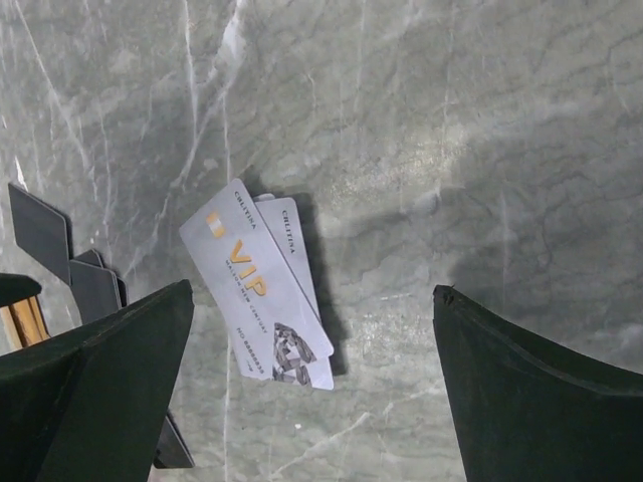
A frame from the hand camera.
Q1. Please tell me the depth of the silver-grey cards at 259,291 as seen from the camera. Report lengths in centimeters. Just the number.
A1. 19.8

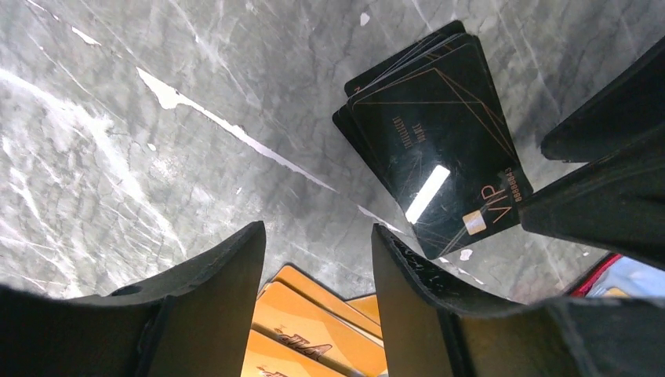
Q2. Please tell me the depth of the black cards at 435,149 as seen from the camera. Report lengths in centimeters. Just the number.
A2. 15.0

